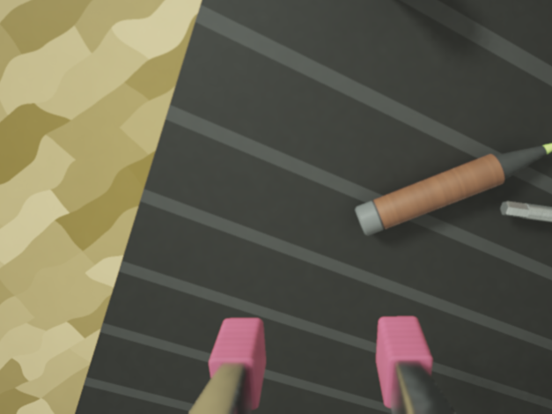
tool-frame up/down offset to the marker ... up 0.017 m
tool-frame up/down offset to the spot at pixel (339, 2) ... up 0.090 m
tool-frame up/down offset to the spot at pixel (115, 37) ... up 0.077 m
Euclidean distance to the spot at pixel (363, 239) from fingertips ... 0.091 m
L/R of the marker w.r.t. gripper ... right
